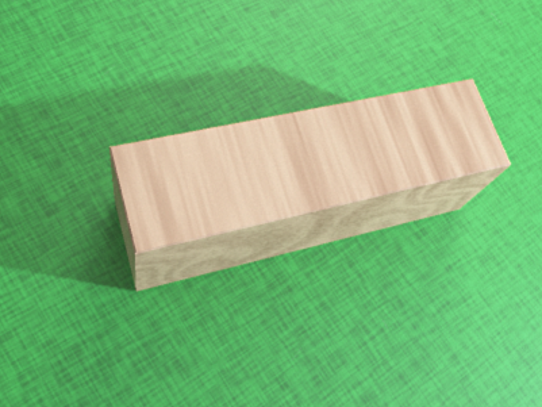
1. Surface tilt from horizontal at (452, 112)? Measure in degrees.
0
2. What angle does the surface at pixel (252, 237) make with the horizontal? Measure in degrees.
90
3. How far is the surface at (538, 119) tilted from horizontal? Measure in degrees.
0
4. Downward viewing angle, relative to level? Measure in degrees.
67
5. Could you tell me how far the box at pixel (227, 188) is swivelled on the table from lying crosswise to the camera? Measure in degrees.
17
